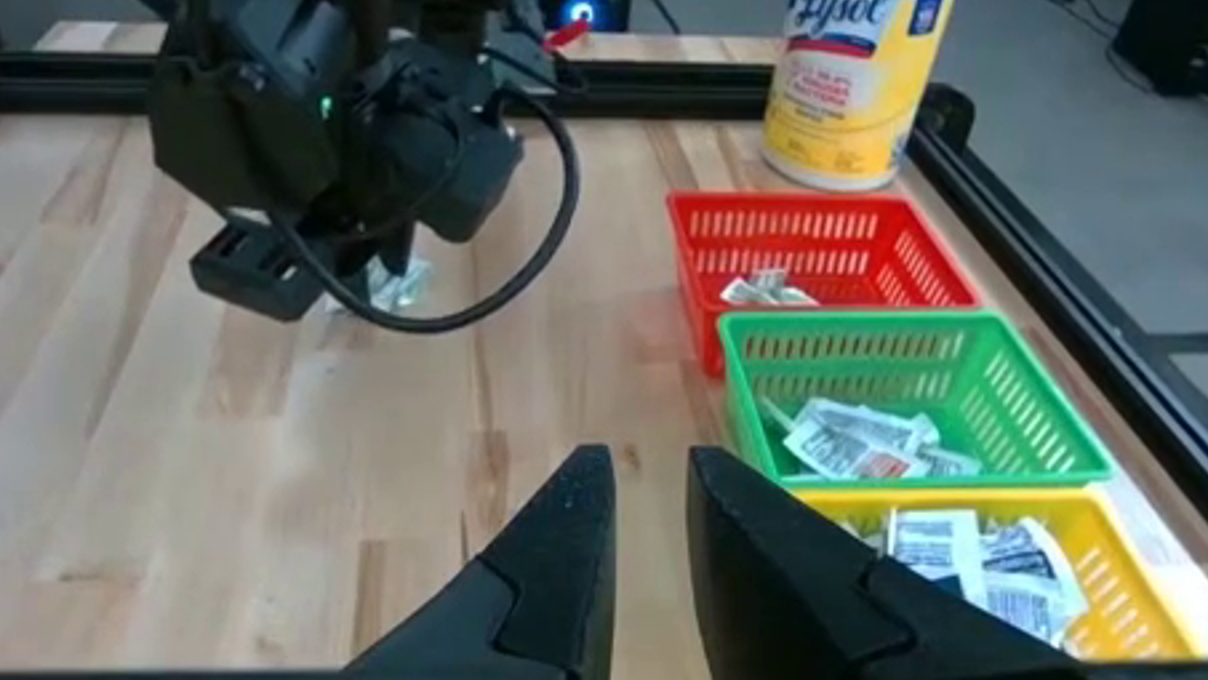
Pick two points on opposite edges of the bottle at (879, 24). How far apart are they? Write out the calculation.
True size ≈ 10.5 cm
Endpoints: (789, 6), (943, 38)
Size in pixels = √((943 - 789)² + (38 - 6)²) = 157 px
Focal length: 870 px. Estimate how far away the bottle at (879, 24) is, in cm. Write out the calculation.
Depth = focal length × true size / size in pixels = 870 × 10.5 / 157 = 58.2 cm
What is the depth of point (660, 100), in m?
0.72
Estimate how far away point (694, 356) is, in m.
0.49
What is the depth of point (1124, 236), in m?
2.43
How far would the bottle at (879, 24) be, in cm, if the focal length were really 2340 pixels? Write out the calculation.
Depth = focal length × true size / size in pixels = 2340 × 10.5 / 157 = 156.5 cm
